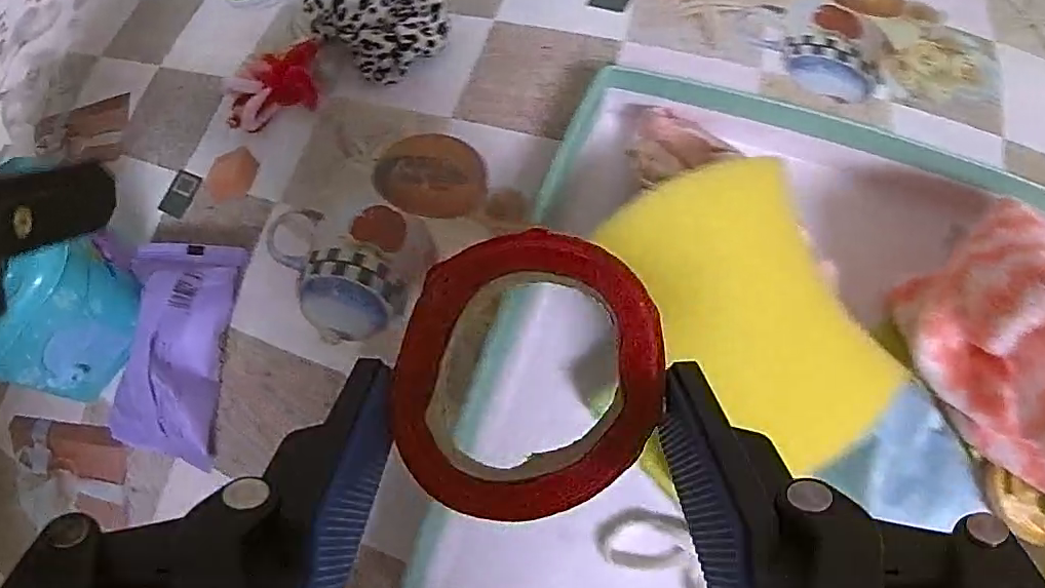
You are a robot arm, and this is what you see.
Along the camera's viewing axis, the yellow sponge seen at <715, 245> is 0.182m out.
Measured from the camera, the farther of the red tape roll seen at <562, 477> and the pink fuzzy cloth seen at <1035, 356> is the pink fuzzy cloth.
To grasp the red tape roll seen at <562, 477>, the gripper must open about 0.050m.
